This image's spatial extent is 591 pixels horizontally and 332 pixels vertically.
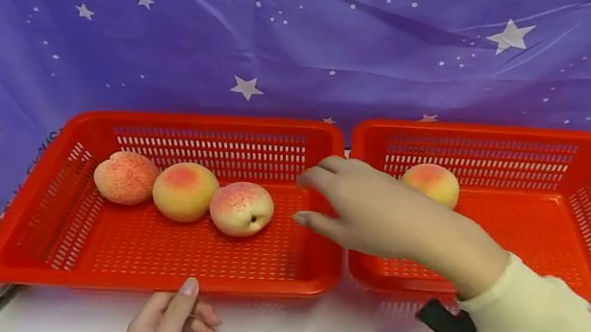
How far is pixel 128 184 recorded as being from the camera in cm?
56.1

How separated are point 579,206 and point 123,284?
1.935 feet

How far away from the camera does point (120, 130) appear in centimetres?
59.9

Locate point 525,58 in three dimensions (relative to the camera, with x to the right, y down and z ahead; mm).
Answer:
(268, -137, 512)

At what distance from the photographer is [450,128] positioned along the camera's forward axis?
0.564 metres

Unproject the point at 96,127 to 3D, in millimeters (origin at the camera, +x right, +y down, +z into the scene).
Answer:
(-252, -53, 589)

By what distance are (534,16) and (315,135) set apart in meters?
0.282

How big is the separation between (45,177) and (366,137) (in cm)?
37.2

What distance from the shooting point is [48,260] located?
0.492 metres

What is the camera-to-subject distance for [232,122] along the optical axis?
0.590m

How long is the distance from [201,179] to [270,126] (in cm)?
11.7

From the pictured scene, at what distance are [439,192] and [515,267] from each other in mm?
257

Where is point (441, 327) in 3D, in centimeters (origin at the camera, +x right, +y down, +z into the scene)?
(11.8, 14.4, 33.6)

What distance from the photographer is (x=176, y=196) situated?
543 mm

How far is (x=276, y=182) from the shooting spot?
24.56 inches

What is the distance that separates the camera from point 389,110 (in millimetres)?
596

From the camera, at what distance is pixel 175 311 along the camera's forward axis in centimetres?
37.5
